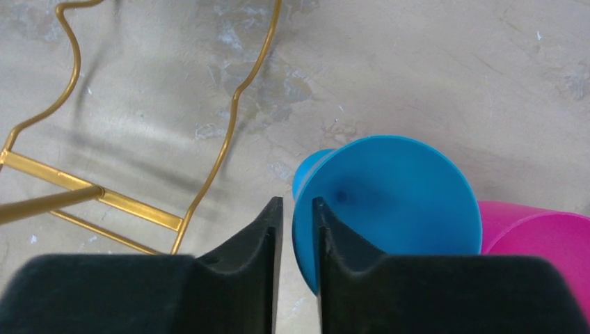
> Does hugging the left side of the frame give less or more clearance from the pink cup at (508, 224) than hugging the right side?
More
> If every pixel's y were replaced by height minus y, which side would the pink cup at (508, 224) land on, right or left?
Right
